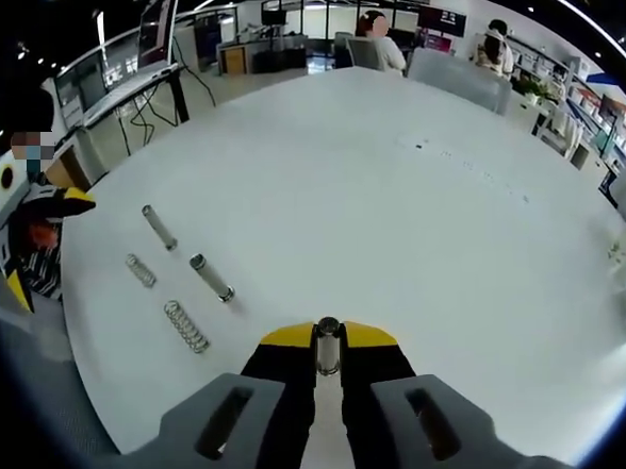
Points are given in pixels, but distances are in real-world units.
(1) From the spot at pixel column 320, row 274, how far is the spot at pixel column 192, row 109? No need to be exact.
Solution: The distance of the spot at pixel column 320, row 274 from the spot at pixel column 192, row 109 is about 300 centimetres.
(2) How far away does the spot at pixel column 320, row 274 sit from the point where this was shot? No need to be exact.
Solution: Along the camera's viewing axis, the spot at pixel column 320, row 274 is 19 centimetres out.
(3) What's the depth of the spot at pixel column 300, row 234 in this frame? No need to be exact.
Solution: Looking through the camera, the spot at pixel column 300, row 234 is about 22 centimetres away.
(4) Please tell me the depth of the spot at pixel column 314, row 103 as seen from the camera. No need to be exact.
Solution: The spot at pixel column 314, row 103 has a depth from the camera of 46 centimetres.
